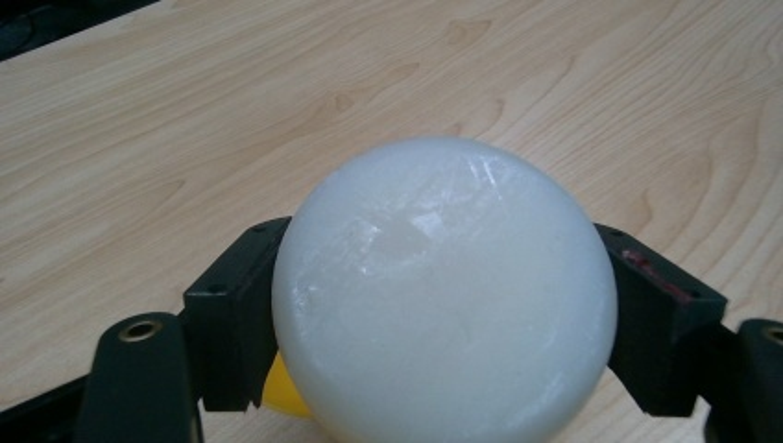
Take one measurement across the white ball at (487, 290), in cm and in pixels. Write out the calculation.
Physical size: about 6.2 cm
Opposite edges: (274, 290), (614, 290)
Size in pixels = 614 - 274 = 340 px
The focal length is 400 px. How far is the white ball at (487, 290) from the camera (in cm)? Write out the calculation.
Depth = focal length * physical size / size in pixels = 400 * 6.2 / 340 = 7.3 cm
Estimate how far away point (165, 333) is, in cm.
6.3
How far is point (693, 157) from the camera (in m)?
0.223
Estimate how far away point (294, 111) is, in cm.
24.9
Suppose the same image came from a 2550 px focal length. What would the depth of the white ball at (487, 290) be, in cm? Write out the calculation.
Depth = focal length * physical size / size in pixels = 2550 * 6.2 / 340 = 46.5 cm
